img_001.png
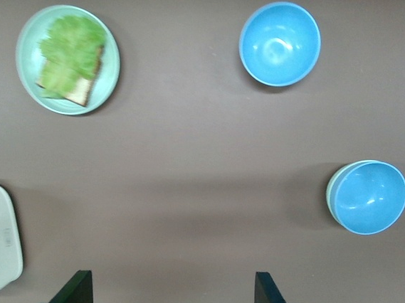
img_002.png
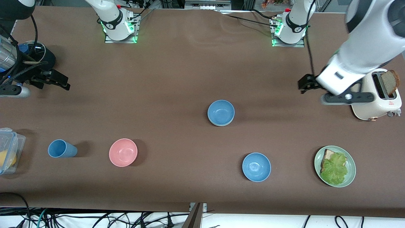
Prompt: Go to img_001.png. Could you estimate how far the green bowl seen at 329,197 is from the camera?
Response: about 508 mm

